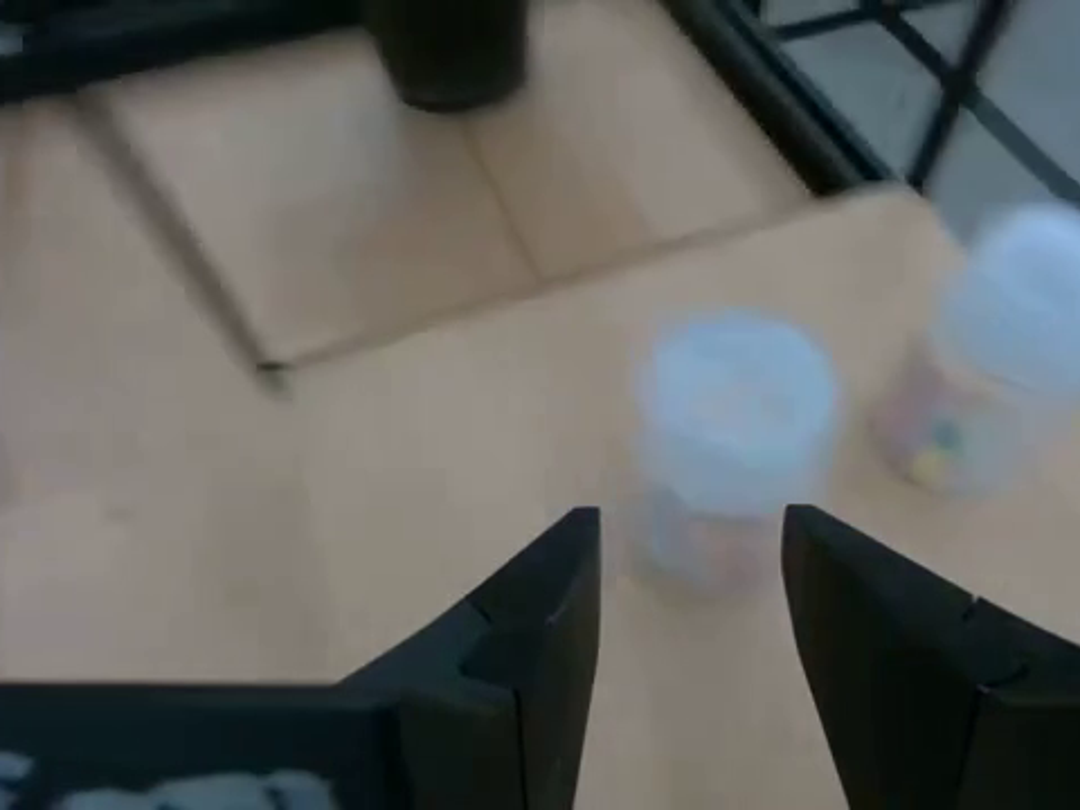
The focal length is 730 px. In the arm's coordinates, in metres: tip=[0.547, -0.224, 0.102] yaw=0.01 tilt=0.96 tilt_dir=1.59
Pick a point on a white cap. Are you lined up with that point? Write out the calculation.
White cap: pixel (1054, 300)
Where the gripper would land, going straight down: (672, 636)
Offset right in the image ≈ 0.067 m
Offset up in the image ≈ 0.043 m
Image right, in the arm's axes = (cos(yaw), sin(yaw)) = (cos(0.01), sin(0.01)) = (1.000, 0.010)
Image up, in the arm's axes = (-sin(yaw), cos(yaw)) = (-0.010, 1.000)
Move = offset right * image right + offset up * image up = 0.067 * (1.000, 0.010) + 0.043 * (-0.010, 1.000) = (0.067, 0.044) m
Goal = tip + move = (0.547, -0.224) + (0.067, 0.044) = (0.614, -0.180) m
Distance to move = sqrt(0.067^2 + 0.044^2) = 0.080 m
Lined up (within 0.02 m)? 0.080 >= 0.02, so no
